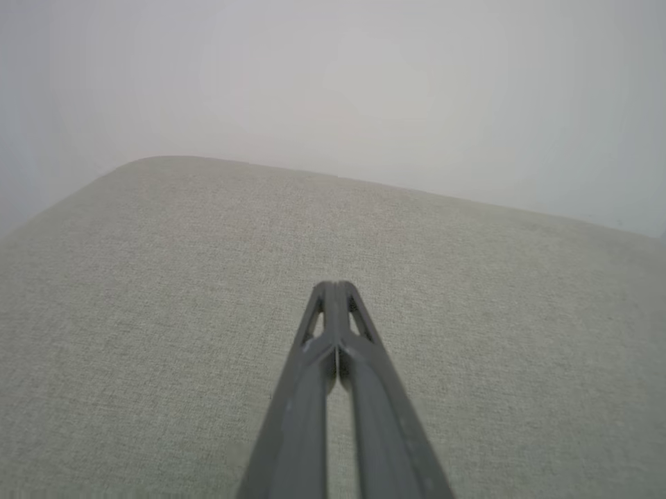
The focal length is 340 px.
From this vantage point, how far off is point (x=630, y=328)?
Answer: Roughly 0.291 m
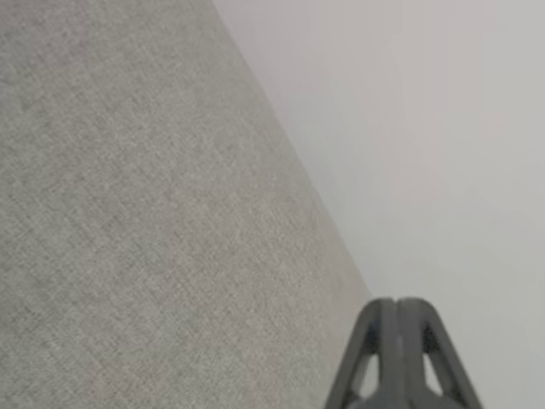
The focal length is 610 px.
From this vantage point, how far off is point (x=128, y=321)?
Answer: Roughly 0.242 m
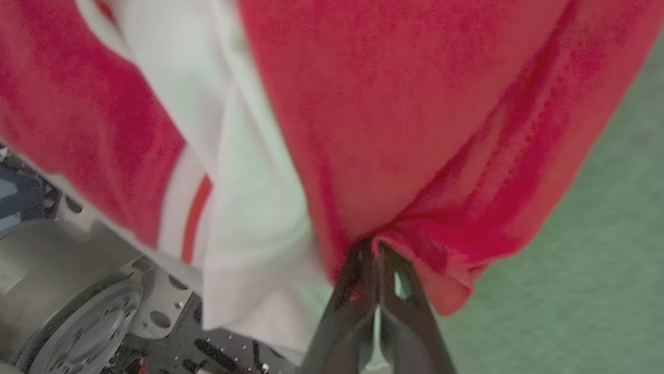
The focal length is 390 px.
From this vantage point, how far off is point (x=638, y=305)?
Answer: Roughly 0.090 m
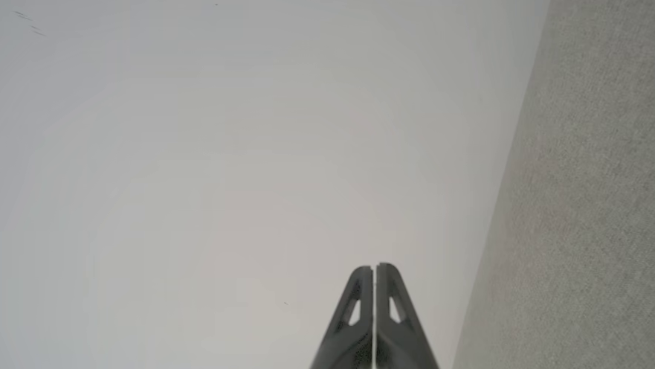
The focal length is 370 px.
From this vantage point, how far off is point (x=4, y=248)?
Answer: Roughly 0.638 m
